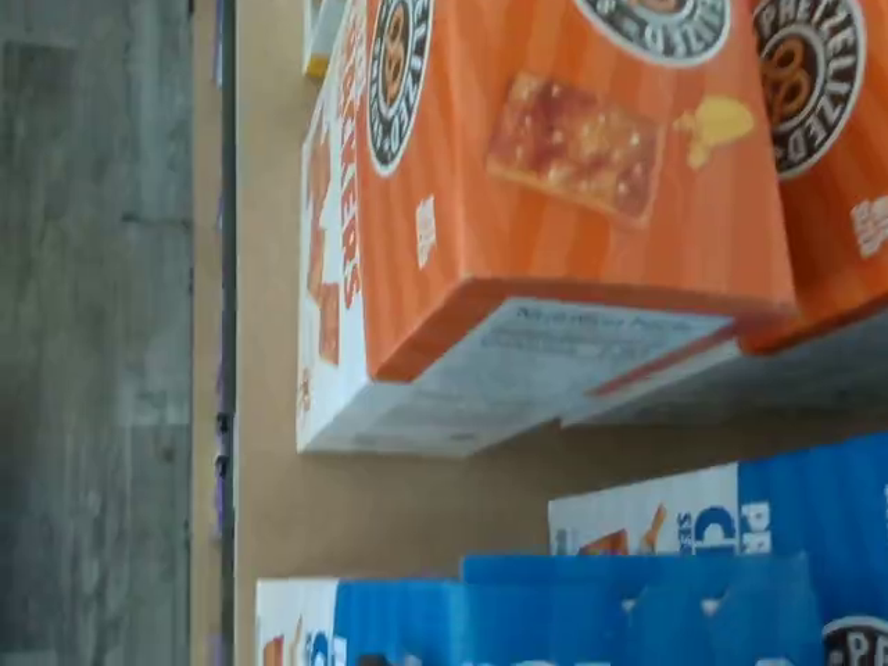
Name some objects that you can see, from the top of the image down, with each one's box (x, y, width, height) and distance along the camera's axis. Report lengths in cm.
- orange cracker box: [297, 0, 497, 455]; 15.1 cm
- orange cracker box: [566, 0, 322, 422]; 22.5 cm
- blue cracker box: [548, 434, 340, 231]; 21.2 cm

